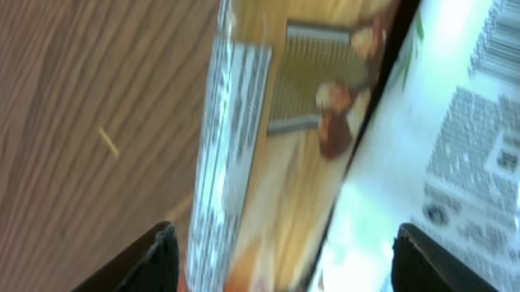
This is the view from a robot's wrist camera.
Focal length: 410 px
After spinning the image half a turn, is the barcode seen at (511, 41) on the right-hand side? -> no
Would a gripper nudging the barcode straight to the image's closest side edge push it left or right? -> right
